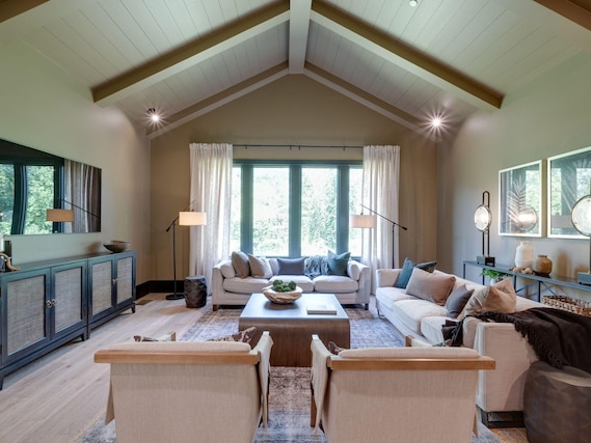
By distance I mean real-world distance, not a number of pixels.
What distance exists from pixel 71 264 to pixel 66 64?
223 cm

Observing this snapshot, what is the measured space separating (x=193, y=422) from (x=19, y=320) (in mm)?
2119

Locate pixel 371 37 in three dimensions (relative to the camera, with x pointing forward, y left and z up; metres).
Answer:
(4.07, -0.97, 2.35)

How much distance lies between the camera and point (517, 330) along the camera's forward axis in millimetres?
2038

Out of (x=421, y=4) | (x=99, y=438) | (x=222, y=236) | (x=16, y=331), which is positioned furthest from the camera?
(x=222, y=236)

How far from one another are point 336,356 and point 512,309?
175 cm

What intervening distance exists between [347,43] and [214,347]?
4.65 m

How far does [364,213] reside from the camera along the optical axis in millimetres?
5768

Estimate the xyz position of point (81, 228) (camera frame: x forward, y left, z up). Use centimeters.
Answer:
(385, 261, -9)

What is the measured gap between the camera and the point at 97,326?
11.9 feet

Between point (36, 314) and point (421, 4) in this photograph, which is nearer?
point (36, 314)

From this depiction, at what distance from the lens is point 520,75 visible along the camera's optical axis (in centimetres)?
370

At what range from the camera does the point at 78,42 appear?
10.9ft

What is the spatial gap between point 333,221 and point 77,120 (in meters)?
4.15

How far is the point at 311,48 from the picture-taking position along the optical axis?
5.14 meters

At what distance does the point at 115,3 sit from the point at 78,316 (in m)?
3.19

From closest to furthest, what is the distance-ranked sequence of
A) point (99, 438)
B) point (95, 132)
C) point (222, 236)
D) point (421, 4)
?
1. point (99, 438)
2. point (421, 4)
3. point (95, 132)
4. point (222, 236)

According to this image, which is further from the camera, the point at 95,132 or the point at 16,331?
the point at 95,132

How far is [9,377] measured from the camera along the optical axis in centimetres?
261

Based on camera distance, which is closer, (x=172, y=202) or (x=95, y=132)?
(x=95, y=132)

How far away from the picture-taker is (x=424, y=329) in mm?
2881

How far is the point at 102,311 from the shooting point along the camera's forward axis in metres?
3.68

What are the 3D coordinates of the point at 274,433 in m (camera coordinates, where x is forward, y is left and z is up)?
(1.98, 0.13, -1.32)
